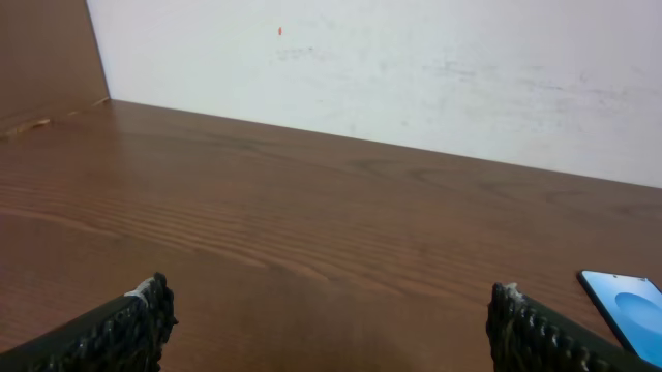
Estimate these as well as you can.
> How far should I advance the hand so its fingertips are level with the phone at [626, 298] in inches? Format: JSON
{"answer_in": 7.0}
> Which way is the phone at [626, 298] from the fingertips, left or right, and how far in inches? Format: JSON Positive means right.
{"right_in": 11.4}
